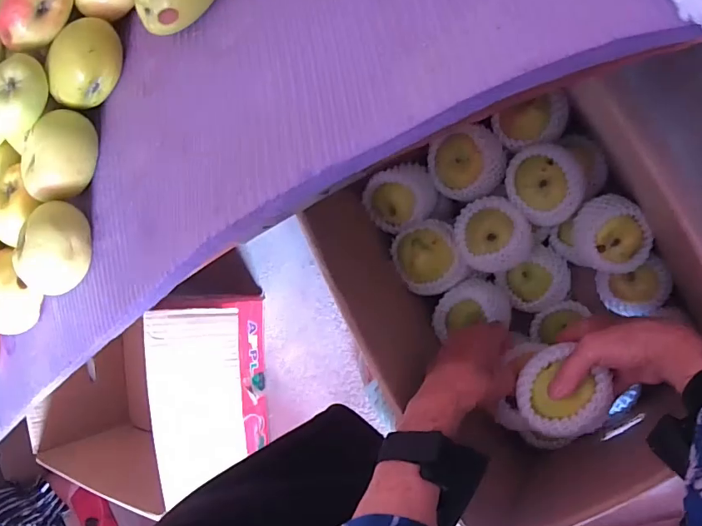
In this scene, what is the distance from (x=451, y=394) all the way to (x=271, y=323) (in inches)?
18.96

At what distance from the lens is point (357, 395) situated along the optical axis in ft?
2.418

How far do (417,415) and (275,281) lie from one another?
47.9 cm

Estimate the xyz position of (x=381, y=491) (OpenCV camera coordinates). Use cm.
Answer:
(1.3, 15.3, 32.5)

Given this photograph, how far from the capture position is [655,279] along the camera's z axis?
0.489 m

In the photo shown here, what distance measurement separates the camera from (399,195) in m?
0.565

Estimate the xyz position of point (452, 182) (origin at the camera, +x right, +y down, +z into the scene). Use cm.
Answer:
(11.0, -8.9, 56.0)

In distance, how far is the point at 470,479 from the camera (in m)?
0.363

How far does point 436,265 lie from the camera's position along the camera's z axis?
526 mm

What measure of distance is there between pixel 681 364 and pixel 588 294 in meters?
0.263

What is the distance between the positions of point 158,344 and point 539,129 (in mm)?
494

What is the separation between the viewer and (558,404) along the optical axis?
38.5 centimetres

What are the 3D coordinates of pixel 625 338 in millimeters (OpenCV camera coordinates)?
(199, 55, 334)

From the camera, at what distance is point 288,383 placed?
780 mm

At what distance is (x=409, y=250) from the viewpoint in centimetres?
54.0

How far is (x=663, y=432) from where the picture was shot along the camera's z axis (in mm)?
302
